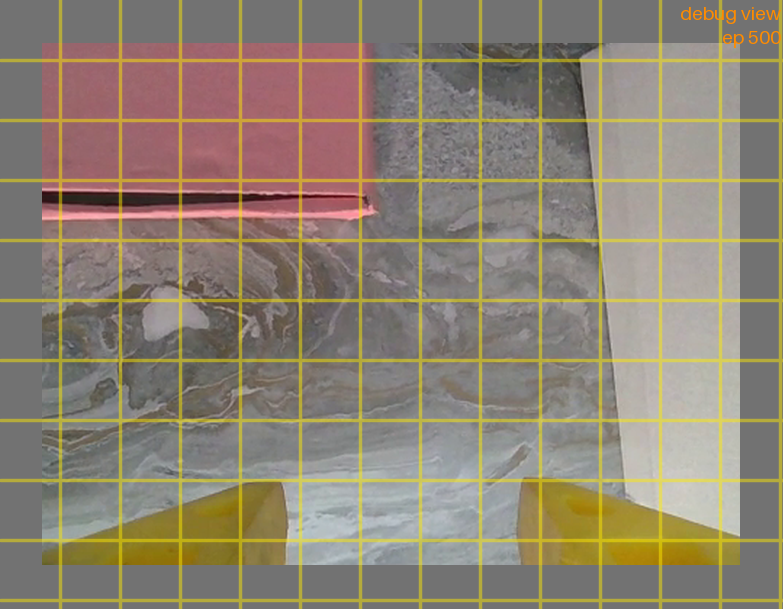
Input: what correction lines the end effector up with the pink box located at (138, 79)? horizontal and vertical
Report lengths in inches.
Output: 3.0 inches left, 2.3 inches up.
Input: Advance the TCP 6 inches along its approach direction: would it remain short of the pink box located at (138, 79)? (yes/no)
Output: No.
